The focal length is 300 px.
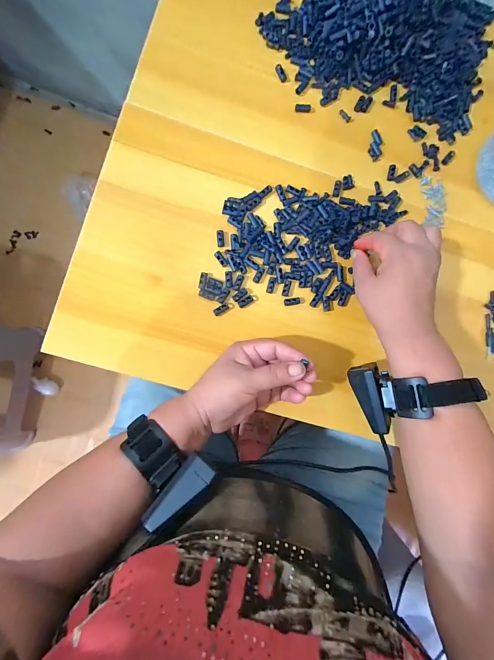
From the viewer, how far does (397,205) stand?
0.37 metres

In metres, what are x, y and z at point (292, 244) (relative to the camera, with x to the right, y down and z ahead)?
(0.053, -0.100, 0.349)

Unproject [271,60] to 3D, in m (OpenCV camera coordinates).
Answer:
(0.030, -0.322, 0.358)

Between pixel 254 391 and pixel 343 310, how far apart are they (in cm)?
15.4

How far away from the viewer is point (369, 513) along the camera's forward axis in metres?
0.41

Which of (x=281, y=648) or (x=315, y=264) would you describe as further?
(x=315, y=264)

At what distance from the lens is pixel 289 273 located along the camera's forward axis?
34.8 centimetres

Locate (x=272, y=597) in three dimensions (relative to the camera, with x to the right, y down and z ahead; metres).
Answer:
(0.017, 0.174, 0.194)

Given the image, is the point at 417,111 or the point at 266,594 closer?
the point at 266,594

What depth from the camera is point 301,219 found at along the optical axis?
0.35 m

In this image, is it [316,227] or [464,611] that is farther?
[316,227]

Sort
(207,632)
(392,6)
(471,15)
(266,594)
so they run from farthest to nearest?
(471,15)
(392,6)
(266,594)
(207,632)

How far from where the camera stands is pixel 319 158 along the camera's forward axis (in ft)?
1.19

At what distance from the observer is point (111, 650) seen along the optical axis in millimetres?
146

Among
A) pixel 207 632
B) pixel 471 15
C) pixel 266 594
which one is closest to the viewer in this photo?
pixel 207 632

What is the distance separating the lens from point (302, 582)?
0.687 ft

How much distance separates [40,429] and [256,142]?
85.4 centimetres

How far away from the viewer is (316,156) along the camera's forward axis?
1.184 feet

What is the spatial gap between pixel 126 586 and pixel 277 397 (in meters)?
0.20

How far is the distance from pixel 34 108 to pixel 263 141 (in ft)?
2.68

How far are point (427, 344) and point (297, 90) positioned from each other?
330mm

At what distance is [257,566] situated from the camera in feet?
0.69

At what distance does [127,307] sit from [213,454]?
0.765 feet
